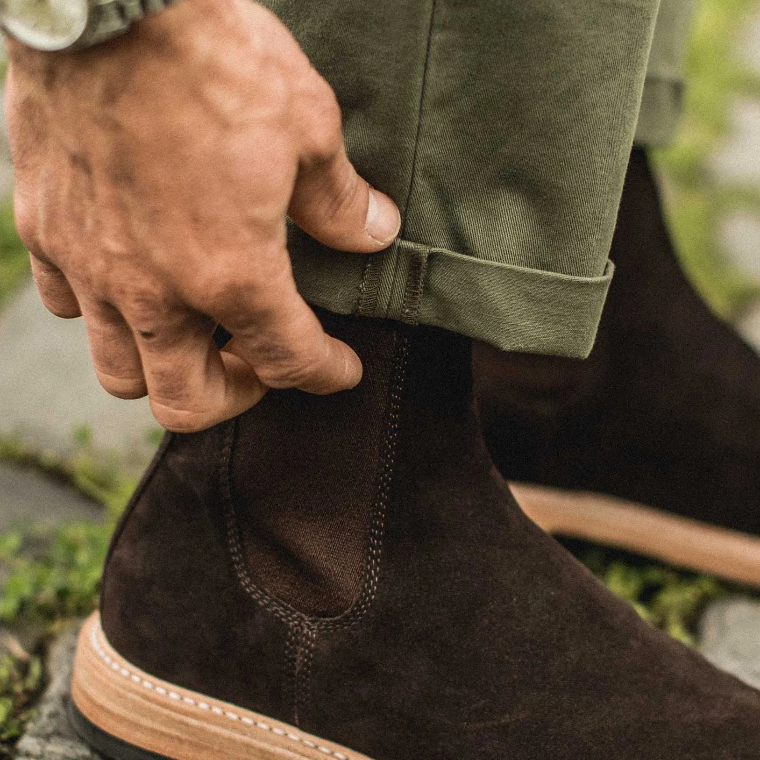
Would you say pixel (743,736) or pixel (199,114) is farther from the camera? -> Pixel (743,736).
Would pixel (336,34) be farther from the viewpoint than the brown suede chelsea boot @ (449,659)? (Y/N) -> N.
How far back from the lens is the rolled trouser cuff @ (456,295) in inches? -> 19.2 inches.
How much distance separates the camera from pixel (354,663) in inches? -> 21.4 inches.
